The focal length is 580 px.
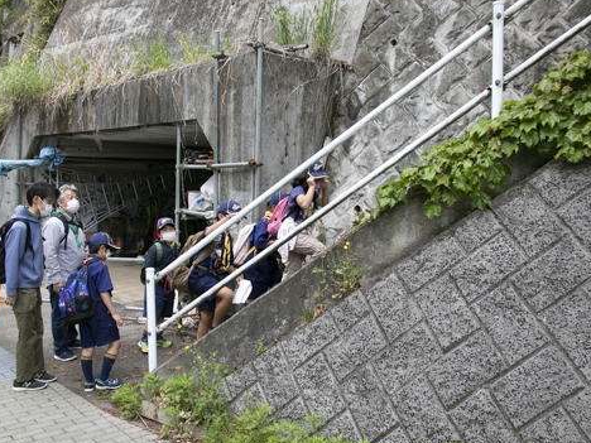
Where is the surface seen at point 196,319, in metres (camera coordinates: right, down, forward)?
(-1.19, 1.18, 6.96)

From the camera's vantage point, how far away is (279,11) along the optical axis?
781 centimetres

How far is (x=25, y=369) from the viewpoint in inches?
214

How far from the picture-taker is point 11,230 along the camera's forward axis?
5420 mm

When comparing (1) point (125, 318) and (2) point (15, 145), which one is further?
(2) point (15, 145)

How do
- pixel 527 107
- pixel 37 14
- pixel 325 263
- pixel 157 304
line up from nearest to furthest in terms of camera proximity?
1. pixel 527 107
2. pixel 325 263
3. pixel 157 304
4. pixel 37 14

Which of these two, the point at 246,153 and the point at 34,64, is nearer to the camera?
the point at 246,153

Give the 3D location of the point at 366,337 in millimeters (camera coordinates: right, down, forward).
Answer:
(455, 740, 3674)

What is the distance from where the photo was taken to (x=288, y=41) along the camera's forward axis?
7258mm

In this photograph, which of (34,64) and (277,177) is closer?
(277,177)

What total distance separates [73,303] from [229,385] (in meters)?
1.83

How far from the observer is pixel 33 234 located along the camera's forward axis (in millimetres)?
5554

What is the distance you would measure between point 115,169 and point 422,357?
35.8ft

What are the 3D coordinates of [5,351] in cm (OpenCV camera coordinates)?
(-341, 153, 686)

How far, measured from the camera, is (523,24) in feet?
19.0

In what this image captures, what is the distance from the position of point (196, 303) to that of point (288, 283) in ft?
2.79

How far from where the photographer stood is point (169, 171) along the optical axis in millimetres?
13856

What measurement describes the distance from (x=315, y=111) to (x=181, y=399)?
3.93 m

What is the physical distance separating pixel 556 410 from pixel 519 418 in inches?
7.6

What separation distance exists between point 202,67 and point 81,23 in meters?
5.93

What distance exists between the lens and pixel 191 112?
24.0ft

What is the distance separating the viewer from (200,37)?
9.08m

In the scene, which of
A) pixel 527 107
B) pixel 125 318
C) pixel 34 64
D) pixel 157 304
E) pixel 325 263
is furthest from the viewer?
pixel 34 64
